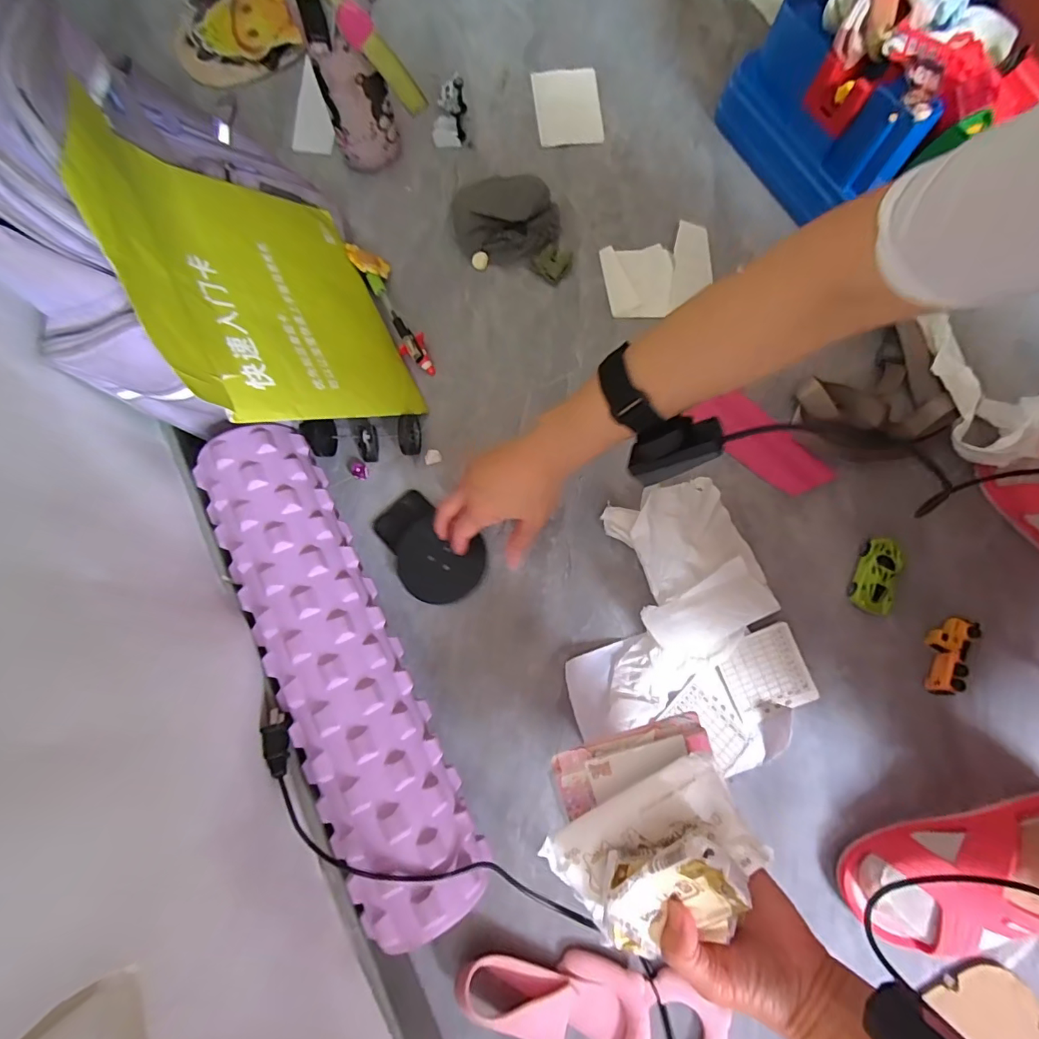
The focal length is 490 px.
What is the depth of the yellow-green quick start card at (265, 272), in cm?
44.8
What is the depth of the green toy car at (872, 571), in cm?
50.4
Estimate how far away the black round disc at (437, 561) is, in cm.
49.9
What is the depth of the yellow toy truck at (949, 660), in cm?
48.3
